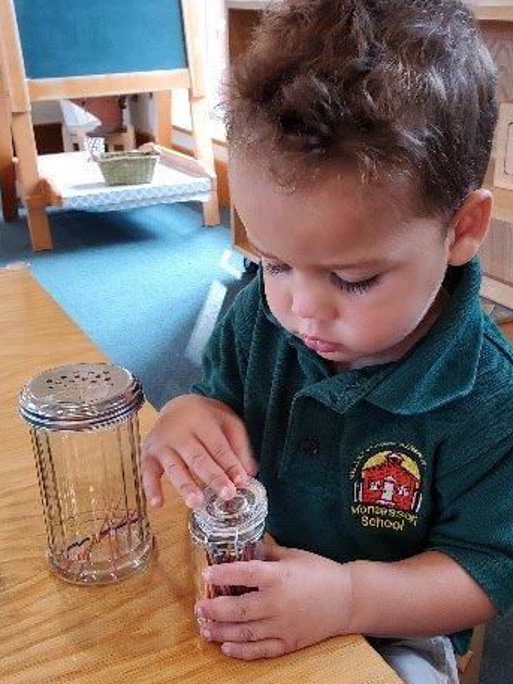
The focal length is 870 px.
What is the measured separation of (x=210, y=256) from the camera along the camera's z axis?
11.1ft

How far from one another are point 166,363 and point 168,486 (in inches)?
68.4

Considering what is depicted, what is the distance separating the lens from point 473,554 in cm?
60

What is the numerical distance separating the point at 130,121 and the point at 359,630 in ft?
16.0

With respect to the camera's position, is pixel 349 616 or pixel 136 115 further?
pixel 136 115

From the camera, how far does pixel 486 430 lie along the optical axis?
62 centimetres

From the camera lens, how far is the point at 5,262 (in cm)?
341

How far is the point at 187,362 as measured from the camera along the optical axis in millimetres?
2419

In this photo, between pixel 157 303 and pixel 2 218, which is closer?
pixel 157 303

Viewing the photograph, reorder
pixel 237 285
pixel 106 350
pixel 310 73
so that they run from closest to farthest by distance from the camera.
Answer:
pixel 310 73 < pixel 106 350 < pixel 237 285

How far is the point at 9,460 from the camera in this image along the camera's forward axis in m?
0.71

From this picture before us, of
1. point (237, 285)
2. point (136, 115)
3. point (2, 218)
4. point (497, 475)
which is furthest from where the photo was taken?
point (136, 115)

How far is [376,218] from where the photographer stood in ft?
1.67

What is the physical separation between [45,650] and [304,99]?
13.8 inches

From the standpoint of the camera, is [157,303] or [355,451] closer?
[355,451]

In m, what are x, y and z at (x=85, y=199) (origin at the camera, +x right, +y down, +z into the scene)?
(-0.63, -0.52, 3.25)

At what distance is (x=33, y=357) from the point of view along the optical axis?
898mm

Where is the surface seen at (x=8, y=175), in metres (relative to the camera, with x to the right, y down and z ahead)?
(-1.11, -0.74, 3.96)

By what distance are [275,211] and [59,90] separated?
10.1 ft

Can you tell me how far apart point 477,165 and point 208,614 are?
0.32m

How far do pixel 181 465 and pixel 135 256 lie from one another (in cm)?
286

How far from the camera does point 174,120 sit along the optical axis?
4.85 metres

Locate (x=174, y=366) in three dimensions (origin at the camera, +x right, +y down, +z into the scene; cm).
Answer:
(-23, 7, 239)
